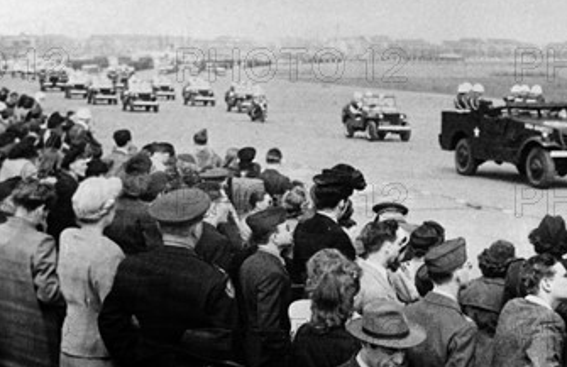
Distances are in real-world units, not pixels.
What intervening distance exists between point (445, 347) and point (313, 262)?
708 mm

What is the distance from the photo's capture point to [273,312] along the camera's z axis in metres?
6.17

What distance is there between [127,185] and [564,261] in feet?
9.85

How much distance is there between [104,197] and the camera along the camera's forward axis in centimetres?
599

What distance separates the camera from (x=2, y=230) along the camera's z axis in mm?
6326

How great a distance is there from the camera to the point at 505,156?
22537 mm

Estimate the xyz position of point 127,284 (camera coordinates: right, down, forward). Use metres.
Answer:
(-0.73, 0.48, 5.28)

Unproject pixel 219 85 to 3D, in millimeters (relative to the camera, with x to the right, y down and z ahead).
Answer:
(-3941, -6027, 69912)

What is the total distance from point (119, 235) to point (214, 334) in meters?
3.40

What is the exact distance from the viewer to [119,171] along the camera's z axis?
28.8 ft

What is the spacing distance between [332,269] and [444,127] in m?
20.1

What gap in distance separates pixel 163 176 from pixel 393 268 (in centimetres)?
228

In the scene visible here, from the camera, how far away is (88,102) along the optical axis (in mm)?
54073

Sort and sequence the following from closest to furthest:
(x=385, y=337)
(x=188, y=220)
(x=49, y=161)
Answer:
(x=385, y=337), (x=188, y=220), (x=49, y=161)

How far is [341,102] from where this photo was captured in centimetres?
5292

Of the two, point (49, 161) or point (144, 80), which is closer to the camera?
point (49, 161)

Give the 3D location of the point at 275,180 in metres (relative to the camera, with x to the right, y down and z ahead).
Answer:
(-0.06, -0.03, 8.64)

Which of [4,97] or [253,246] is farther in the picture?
[4,97]

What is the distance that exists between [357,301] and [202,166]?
4765mm

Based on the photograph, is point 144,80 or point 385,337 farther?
point 144,80

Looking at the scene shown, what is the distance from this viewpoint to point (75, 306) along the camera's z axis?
5848 mm

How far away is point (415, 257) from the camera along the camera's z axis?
21.7 feet

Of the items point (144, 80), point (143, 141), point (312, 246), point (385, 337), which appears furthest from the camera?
point (144, 80)
